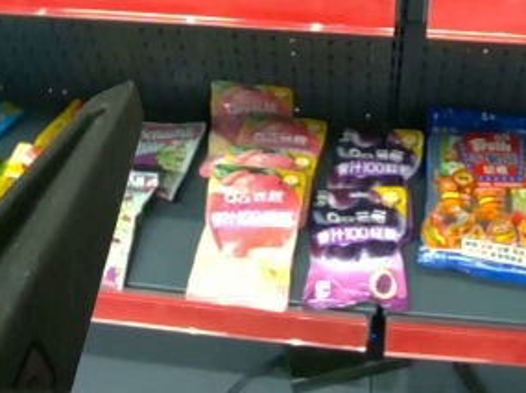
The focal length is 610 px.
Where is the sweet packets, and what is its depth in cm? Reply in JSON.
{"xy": [362, 226], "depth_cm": 68.5}
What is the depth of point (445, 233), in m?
0.657
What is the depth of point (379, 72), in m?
0.766
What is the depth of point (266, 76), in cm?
79.8
